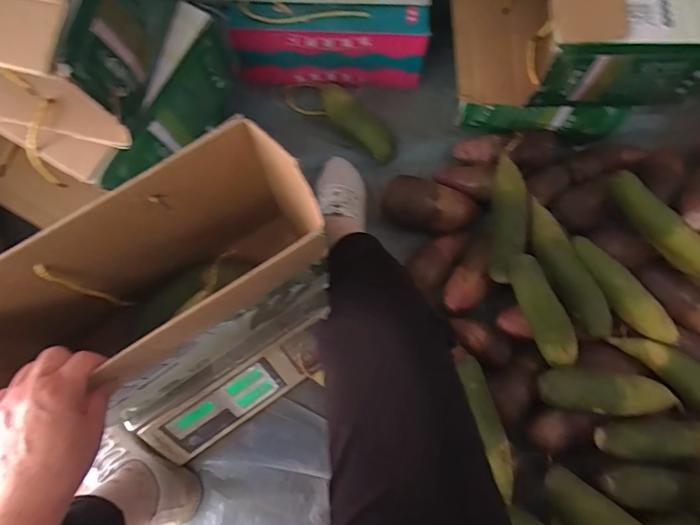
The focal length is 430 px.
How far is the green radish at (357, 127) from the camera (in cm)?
75.5
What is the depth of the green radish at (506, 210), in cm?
65.9
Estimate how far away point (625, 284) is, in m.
0.623
